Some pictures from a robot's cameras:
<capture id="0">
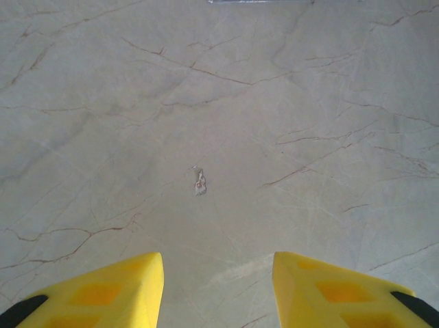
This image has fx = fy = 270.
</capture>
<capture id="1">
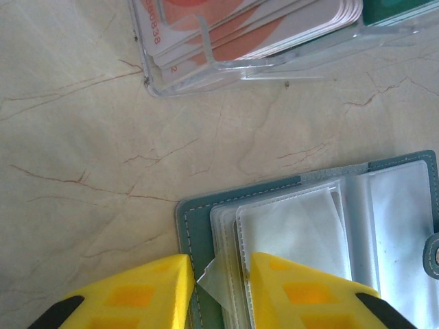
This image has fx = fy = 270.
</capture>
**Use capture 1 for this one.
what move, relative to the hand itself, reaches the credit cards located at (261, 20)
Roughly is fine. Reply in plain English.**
The TCP reaches the credit cards located at (261, 20) after a tool-frame translation of 0.01 meters right, 0.08 meters up and 0.01 meters forward.

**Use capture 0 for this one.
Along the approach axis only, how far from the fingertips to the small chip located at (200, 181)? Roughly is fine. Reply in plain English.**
The gripper's remaining advance to be level with the small chip located at (200, 181) is 0.04 meters.

